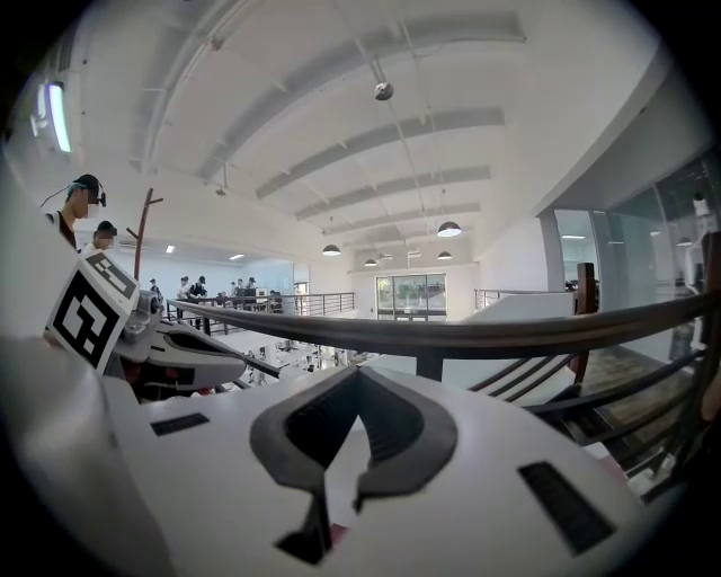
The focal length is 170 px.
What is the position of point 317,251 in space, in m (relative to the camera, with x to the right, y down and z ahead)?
(-1.726, -1.216, 6.204)

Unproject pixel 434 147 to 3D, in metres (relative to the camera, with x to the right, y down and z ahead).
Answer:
(1.358, -2.609, 2.557)

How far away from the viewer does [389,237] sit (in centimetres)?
620.3

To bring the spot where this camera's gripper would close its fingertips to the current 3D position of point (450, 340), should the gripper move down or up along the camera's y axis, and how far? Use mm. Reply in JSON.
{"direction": "down", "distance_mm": 65}

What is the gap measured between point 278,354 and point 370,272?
4.43 meters

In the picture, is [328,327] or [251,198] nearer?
[328,327]

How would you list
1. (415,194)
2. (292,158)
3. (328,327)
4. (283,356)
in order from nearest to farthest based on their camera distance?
(328,327), (292,158), (415,194), (283,356)

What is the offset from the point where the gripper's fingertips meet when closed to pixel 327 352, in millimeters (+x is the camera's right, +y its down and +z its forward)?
(-1567, 2962, 6991)

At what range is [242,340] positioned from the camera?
12.072ft

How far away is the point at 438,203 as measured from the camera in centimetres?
443.3

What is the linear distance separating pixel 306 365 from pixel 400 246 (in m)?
5.86

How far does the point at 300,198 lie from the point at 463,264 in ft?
18.88

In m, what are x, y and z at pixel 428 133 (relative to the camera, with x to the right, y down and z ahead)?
(1.099, -2.519, 2.166)

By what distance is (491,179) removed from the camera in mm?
2986

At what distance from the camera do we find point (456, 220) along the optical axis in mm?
5025

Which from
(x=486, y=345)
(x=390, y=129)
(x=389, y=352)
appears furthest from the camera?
(x=390, y=129)

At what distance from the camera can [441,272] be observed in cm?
582.3

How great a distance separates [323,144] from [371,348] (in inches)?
144.86

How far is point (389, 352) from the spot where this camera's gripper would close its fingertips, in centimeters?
30.5

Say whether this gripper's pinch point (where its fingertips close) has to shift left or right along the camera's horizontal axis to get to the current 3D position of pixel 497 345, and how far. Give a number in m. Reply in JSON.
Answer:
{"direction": "right", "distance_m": 0.278}

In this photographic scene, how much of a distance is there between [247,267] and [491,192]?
750.5 cm

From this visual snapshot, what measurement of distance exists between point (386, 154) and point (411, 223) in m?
3.05

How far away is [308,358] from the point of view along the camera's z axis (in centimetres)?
607.2

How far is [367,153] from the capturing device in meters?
2.90

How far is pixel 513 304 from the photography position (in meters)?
1.33

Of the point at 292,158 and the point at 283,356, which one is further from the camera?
the point at 283,356

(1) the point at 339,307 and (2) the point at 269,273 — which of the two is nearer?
(2) the point at 269,273
